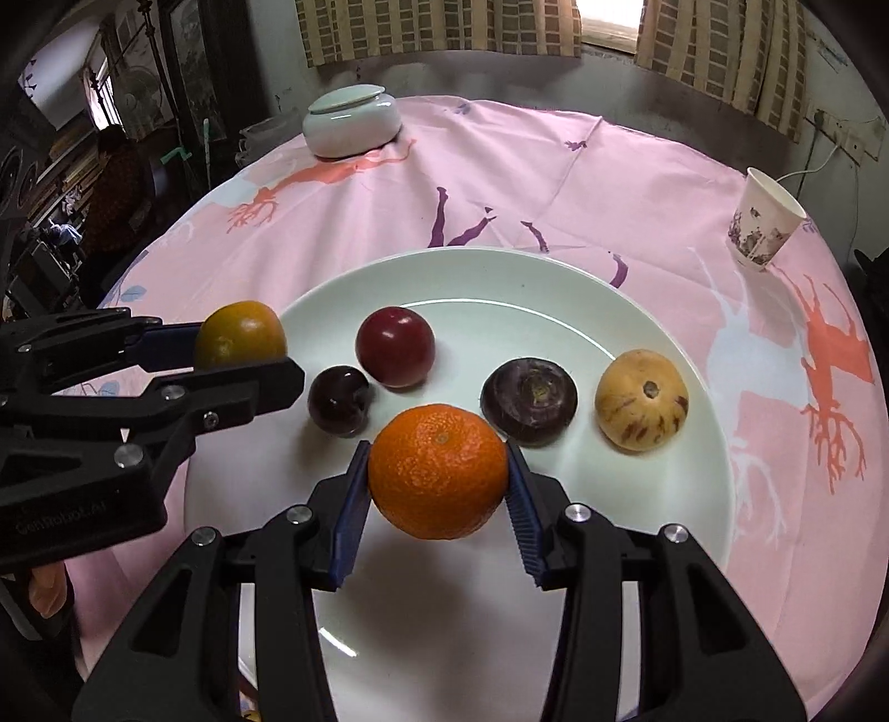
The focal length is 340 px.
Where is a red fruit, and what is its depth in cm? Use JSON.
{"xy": [393, 342], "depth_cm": 15.3}
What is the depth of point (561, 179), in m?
0.295
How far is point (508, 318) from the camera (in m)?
0.185
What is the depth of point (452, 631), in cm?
11.0
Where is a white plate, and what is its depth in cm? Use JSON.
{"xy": [436, 630], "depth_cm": 11.1}
